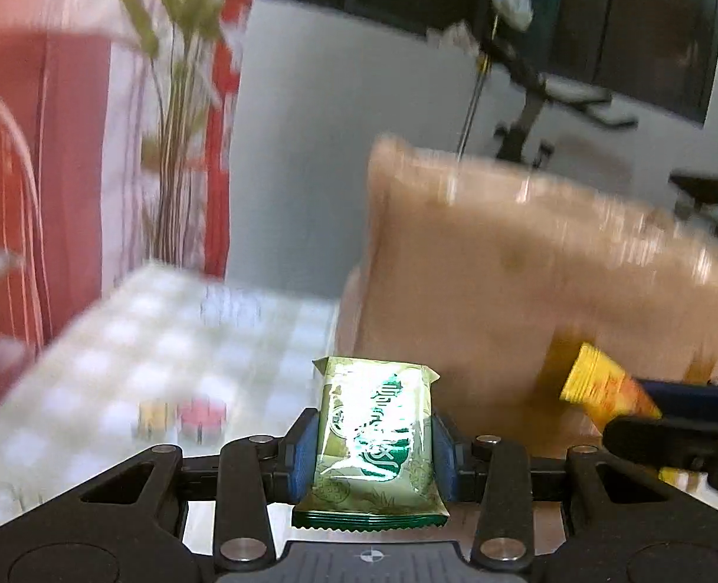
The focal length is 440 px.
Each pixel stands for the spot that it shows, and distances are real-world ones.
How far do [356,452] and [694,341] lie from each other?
9.14 inches

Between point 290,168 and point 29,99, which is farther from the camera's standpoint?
point 290,168

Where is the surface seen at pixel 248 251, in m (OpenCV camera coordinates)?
(-0.323, -0.119, 1.267)

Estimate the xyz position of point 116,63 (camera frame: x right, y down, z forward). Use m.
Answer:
(-0.283, -0.269, 0.409)

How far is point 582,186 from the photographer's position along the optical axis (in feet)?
4.59

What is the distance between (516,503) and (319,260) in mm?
1427

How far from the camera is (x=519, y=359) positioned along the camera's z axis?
231 mm

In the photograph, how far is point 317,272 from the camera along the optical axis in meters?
1.50

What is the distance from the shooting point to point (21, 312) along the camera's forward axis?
0.36 metres

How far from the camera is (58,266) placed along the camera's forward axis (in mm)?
409

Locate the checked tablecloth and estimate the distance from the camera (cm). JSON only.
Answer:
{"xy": [134, 365], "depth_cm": 37.6}

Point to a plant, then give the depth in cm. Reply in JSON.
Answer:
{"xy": [181, 94], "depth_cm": 57.5}

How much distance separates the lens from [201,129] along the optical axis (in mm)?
664

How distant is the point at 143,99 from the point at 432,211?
479 mm

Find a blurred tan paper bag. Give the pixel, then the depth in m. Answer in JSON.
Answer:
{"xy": [547, 283], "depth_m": 0.210}

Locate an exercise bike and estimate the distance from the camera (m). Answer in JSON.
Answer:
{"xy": [530, 114], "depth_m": 1.244}

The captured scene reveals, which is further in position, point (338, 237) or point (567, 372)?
point (338, 237)

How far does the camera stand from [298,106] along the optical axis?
1166mm

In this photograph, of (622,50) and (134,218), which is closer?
(134,218)

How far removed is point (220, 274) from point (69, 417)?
58.6cm

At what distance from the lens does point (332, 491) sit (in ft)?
0.37

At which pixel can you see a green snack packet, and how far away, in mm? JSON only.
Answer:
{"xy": [376, 436], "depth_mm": 127}
